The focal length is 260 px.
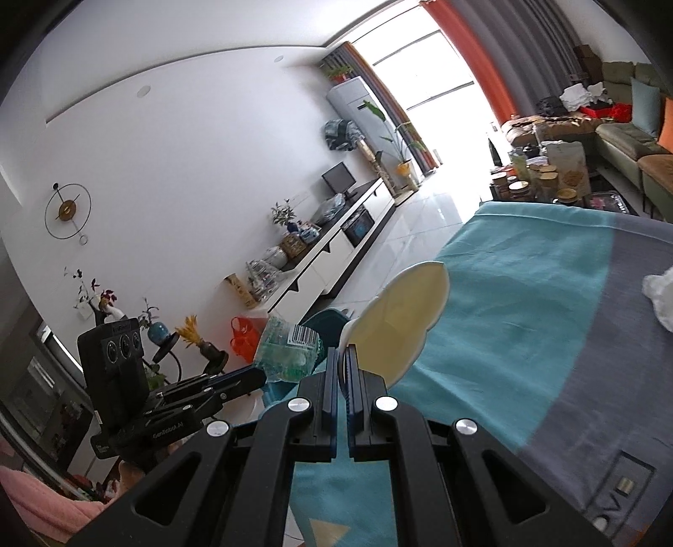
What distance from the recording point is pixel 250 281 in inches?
74.20

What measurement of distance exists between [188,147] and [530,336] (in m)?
2.397

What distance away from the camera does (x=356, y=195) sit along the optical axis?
2.639 metres

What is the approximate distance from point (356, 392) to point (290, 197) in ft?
8.053

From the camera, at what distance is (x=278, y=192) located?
2.230 metres

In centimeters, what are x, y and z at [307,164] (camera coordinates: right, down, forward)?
(-33.8, -136.8, 251.8)

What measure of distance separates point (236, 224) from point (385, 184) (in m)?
1.924

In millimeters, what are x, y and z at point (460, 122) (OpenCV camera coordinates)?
(1742, -2435, 2831)

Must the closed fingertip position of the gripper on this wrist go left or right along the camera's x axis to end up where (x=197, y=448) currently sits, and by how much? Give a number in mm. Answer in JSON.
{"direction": "left", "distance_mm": 42}

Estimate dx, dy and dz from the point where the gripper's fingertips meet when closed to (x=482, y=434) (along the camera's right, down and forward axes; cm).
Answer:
(4.3, 0.7, -6.8)

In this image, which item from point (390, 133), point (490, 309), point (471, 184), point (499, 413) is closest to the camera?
point (499, 413)

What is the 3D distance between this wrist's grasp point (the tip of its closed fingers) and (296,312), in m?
1.700

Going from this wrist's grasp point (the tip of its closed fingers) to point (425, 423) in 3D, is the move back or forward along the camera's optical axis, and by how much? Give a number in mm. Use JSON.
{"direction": "back", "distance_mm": 61}

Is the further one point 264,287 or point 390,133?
point 390,133

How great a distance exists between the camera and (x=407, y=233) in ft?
7.413

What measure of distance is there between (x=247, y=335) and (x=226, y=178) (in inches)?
51.79

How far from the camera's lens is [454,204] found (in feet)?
7.209

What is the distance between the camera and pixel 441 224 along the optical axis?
2.035 metres

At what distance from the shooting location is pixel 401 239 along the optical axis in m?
2.242

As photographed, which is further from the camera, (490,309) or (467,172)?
(467,172)

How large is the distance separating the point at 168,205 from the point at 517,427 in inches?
83.47

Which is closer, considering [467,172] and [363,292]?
[363,292]

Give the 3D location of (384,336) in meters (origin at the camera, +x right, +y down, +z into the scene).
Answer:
(0.025, 0.024, 0.139)

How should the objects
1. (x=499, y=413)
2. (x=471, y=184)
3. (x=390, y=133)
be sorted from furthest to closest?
(x=390, y=133) → (x=471, y=184) → (x=499, y=413)

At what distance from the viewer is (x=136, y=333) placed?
0.686 ft

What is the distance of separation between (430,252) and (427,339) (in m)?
1.729

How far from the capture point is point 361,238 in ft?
7.742
